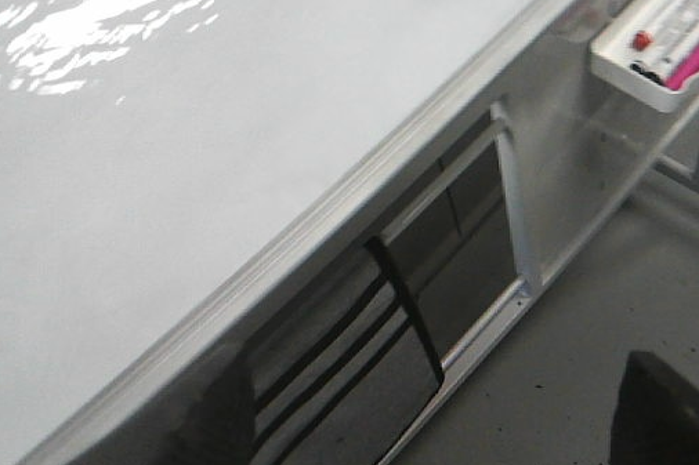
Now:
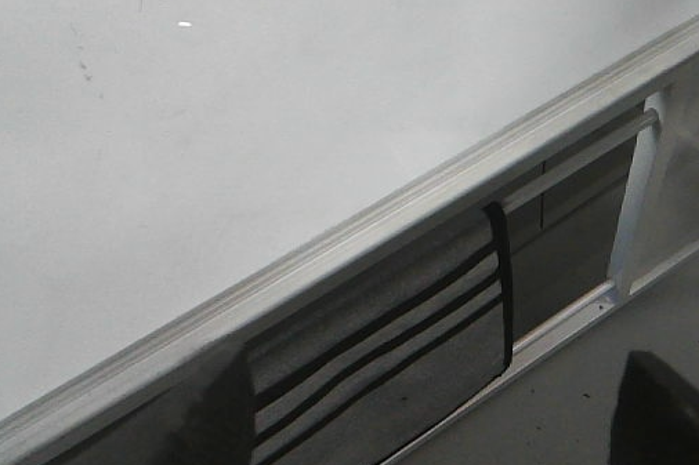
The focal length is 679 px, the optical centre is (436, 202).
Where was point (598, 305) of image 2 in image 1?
[517, 302]
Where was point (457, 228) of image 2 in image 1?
[341, 269]
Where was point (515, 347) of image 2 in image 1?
[444, 361]
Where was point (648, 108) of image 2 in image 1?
[496, 116]
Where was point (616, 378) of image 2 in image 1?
[562, 362]
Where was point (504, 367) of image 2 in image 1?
[439, 383]
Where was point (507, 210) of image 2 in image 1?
[387, 242]
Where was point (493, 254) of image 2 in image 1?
[387, 284]
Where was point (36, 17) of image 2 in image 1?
out of view
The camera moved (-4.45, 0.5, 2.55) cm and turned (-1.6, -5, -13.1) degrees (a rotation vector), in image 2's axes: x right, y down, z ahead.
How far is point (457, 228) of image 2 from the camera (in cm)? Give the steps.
Match in image 1: (341, 269)
Lens distortion: small
Without the rotation = (341, 269) rotated by (1.6, 5, 13.1) degrees = (390, 233)
Shift in x = 390 - 457 = -67 px
Pixels from centre = 390 - 436 = -46 px
Depth = (focal length · move right - pixels from centre · move ahead) / shift = (679 · (-4.45) - (-46) · 2.55) / (-67) = (-3021.55 - (-117.3)) / (-67) = -2904.25 / (-67) = 43.3 cm
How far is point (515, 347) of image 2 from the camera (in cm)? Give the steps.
Match in image 1: (444, 361)
Lens distortion: small
Without the rotation = (444, 361) rotated by (1.6, 5, 13.1) degrees = (469, 346)
Shift in x = 469 - 515 = -46 px
Pixels from centre = 469 - 436 = 33 px
Depth = (focal length · move right - pixels from centre · move ahead) / shift = (679 · (-4.45) - 33 · 2.55) / (-46) = (-3021.55 - 84.15) / (-46) = -3105.7 / (-46) = 67.5 cm
